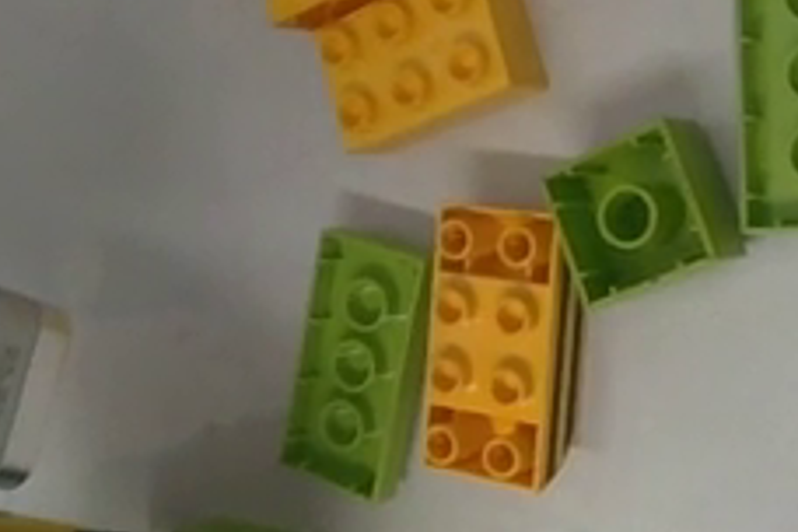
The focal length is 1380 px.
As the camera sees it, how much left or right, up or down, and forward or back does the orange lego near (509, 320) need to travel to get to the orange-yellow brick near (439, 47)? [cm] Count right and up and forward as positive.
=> (-1.5, 6.2, 0.4)
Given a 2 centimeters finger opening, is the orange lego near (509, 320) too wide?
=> Yes.
